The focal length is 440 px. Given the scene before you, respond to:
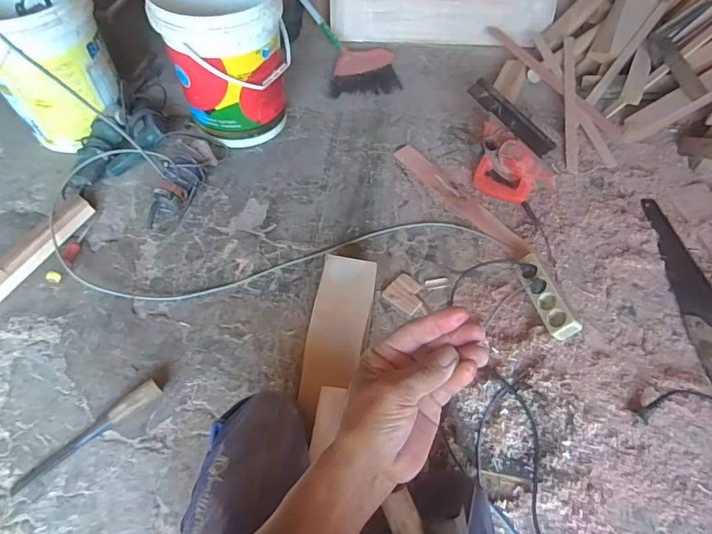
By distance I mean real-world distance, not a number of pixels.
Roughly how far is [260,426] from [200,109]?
875 millimetres

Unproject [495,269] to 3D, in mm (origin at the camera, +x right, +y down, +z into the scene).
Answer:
(330, 7, 1022)

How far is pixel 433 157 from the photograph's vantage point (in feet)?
4.095

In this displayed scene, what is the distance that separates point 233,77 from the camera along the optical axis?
1.076 m

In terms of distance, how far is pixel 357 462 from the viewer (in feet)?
1.055

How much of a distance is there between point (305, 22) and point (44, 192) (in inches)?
41.45

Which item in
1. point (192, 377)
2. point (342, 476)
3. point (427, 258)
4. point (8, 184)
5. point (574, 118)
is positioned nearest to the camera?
point (342, 476)

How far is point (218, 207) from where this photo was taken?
1137 millimetres

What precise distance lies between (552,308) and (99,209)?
3.656ft

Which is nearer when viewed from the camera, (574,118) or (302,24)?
(574,118)

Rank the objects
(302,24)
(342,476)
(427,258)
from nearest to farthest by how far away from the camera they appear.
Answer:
(342,476)
(427,258)
(302,24)

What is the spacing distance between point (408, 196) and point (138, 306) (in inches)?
27.85

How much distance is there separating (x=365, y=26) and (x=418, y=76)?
0.278m

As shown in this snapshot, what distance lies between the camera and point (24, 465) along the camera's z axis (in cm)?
79.5

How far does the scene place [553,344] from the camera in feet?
2.918

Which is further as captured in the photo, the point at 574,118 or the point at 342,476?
the point at 574,118

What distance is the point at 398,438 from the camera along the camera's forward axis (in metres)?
0.317

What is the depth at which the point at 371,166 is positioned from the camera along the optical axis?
4.022ft

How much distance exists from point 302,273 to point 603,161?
0.920 m

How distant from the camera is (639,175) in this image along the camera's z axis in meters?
1.205

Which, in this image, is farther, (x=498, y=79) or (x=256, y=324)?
(x=498, y=79)

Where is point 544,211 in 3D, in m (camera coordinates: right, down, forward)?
(0.493, -0.146, 1.134)

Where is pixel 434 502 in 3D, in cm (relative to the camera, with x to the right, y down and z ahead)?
(13.7, 41.2, 75.9)
